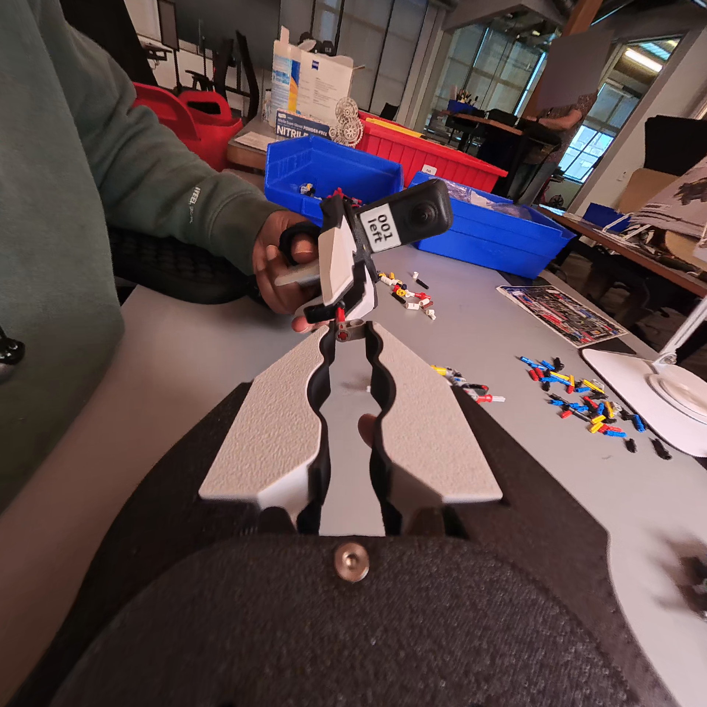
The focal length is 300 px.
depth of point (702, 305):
37 cm.
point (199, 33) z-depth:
369 cm.
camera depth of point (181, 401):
20 cm.
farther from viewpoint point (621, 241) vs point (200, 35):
Point (200, 35).
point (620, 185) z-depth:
411 cm.
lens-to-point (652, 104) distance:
357 cm.
